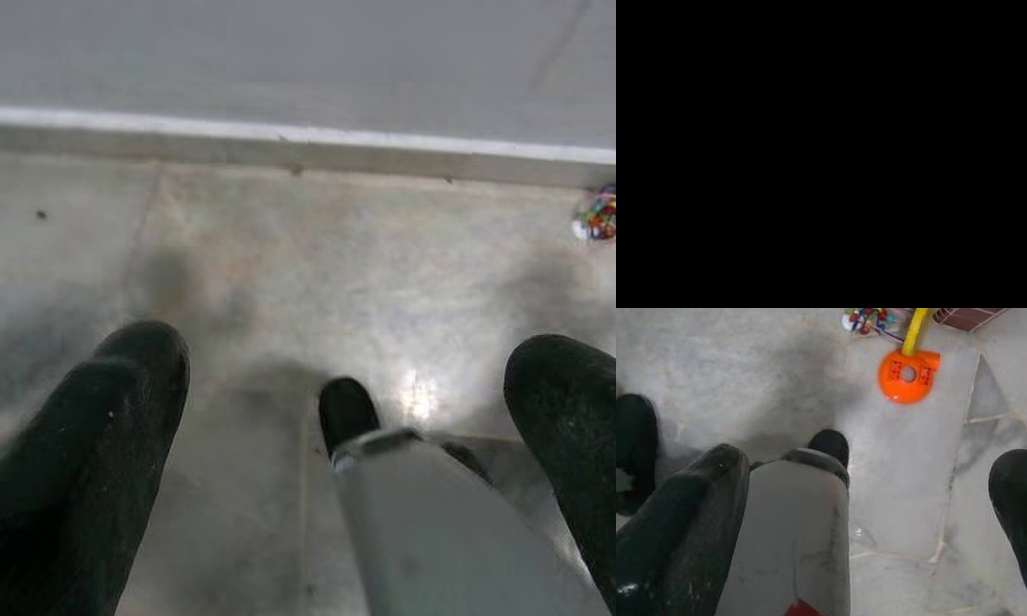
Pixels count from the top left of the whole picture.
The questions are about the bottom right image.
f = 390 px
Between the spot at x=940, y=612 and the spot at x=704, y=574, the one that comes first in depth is the spot at x=704, y=574.
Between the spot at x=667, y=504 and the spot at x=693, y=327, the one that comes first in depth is the spot at x=667, y=504.
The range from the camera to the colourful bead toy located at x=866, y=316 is 581 millimetres.
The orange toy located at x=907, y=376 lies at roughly 582 millimetres from the camera.
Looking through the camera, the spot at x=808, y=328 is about 601 millimetres away.
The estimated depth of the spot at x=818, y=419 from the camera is 620 millimetres.
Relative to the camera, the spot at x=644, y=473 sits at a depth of 617 millimetres.
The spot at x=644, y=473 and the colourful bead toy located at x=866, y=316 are 427 millimetres apart.
